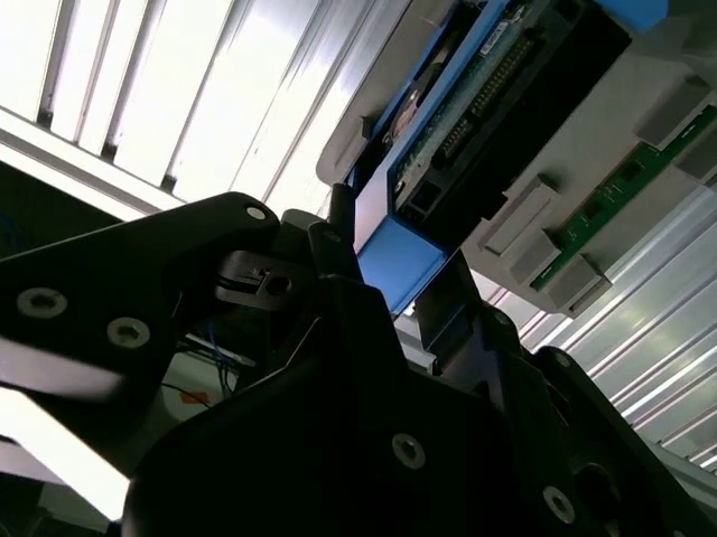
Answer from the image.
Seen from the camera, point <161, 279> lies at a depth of 7.8 centimetres.
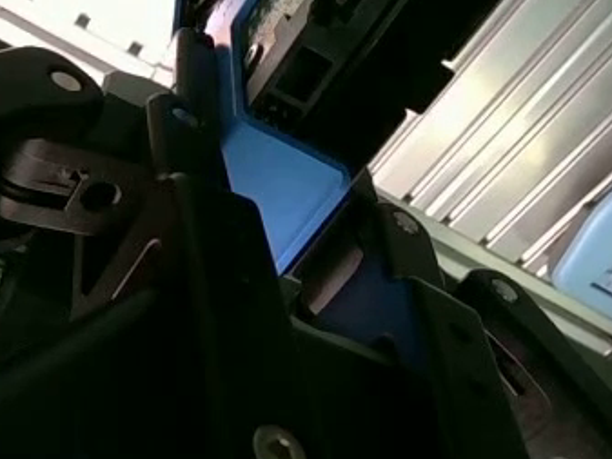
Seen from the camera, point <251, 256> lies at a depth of 9.1 centimetres.
